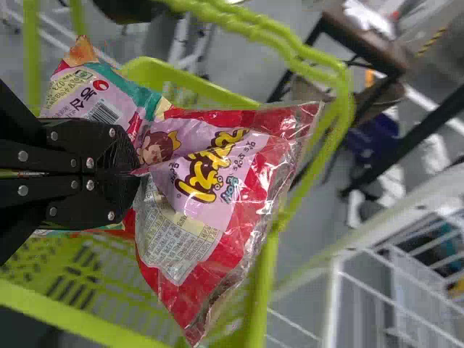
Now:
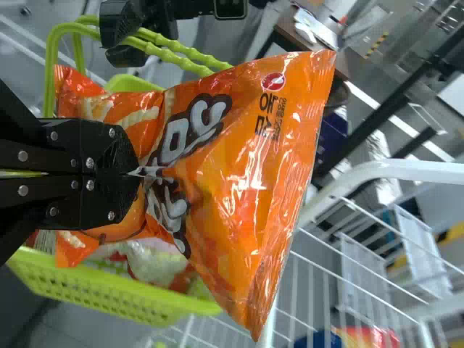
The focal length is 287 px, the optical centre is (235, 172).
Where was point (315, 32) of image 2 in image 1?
[368, 18]
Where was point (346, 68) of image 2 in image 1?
[404, 59]
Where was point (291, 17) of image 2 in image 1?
[340, 5]
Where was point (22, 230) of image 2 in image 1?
on the gripper
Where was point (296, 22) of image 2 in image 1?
[347, 8]
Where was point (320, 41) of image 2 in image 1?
[374, 29]
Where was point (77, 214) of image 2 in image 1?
on the gripper
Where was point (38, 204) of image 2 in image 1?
on the gripper
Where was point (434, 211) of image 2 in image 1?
out of view
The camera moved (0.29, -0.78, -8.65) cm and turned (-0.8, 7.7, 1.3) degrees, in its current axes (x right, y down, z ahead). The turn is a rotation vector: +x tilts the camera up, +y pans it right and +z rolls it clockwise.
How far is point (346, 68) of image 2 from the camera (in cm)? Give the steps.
Same point in image 1: (404, 59)
Lens distortion: small
With the camera's turn undone = (404, 59) rotated by (0.8, -7.7, -1.3) degrees = (354, 59)
Parallax in y = 59 - 68 = -9 px, too small to triangulate
Depth ≈ 115.7 cm
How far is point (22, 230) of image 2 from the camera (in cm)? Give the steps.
Same point in image 1: it moves with the camera, so can't triangulate
Depth ≈ 10.5 cm
